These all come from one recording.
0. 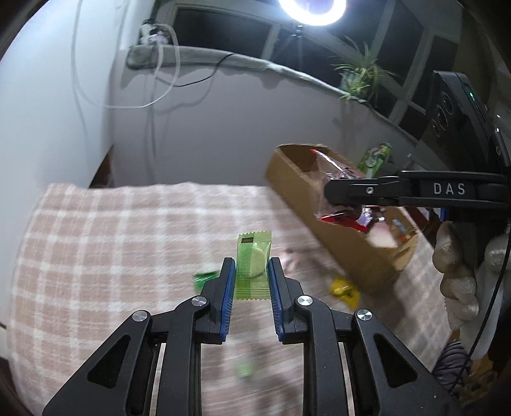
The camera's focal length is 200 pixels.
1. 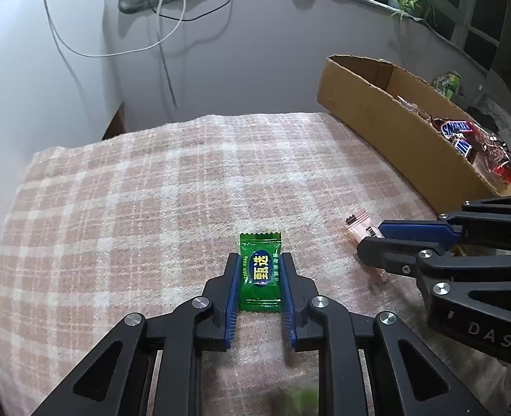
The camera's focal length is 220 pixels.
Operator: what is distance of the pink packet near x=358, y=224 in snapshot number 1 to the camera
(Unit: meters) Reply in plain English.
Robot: About 0.130 metres from the camera.
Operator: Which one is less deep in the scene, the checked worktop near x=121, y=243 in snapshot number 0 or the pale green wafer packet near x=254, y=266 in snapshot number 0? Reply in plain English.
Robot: The pale green wafer packet is nearer.
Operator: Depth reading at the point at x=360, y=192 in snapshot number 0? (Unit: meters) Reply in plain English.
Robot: I'd say 0.136 metres.
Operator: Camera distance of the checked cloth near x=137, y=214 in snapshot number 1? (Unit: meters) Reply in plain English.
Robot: 0.137 metres or so.
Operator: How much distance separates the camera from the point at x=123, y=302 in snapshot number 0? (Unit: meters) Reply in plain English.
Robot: I'd say 0.134 metres.
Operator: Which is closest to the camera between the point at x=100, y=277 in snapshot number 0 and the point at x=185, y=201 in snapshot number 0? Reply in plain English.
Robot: The point at x=100, y=277 in snapshot number 0 is the nearer one.
